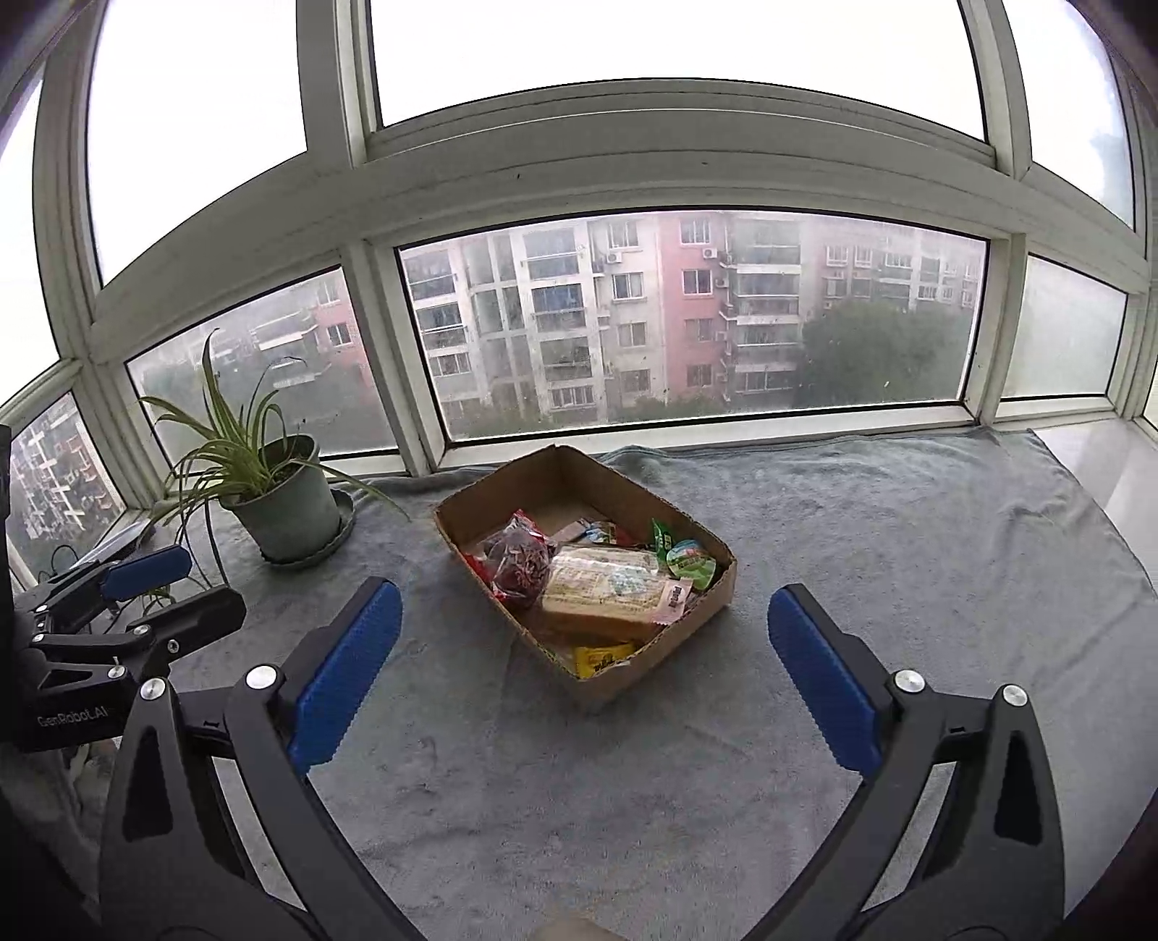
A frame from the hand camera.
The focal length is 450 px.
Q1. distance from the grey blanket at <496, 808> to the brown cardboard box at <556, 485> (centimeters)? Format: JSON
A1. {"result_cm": 35.7}

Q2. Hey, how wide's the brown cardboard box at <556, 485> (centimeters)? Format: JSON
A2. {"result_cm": 17.8}

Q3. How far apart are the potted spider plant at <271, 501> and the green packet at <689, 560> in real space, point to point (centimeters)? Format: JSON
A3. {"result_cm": 43.2}

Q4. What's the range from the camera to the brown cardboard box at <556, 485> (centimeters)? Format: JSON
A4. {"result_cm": 52.1}

